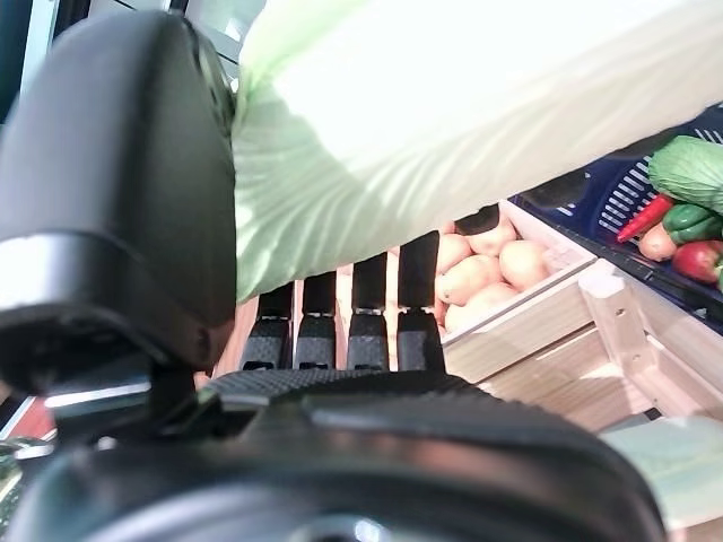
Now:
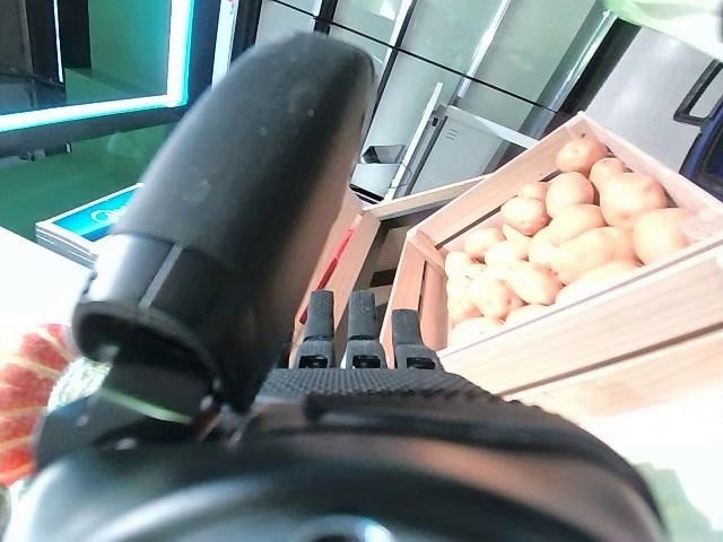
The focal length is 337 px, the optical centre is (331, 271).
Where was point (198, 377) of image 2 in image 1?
on the gripper
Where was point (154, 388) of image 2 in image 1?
on the gripper
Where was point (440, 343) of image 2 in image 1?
hidden
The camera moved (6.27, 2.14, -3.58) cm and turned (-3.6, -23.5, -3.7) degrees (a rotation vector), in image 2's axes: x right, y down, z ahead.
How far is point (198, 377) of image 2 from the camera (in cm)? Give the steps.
Match in image 1: it moves with the camera, so can't triangulate
Depth by eye ≈ 5.7 cm
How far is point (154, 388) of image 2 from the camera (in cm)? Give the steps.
Match in image 1: it moves with the camera, so can't triangulate
Depth by eye ≈ 5.6 cm
